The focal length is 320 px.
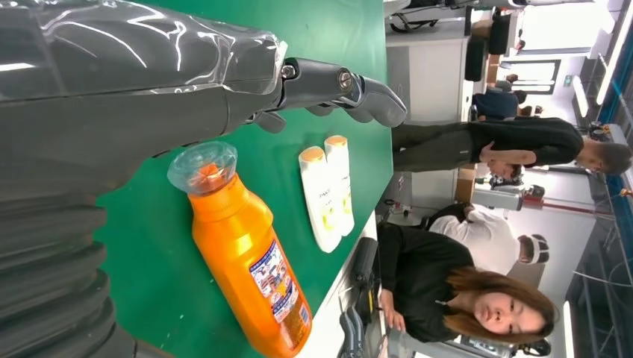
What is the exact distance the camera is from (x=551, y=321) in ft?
2.852

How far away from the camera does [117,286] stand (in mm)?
244

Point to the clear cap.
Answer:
(204, 167)

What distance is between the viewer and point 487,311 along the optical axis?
90.6 centimetres

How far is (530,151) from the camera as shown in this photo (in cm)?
153.3
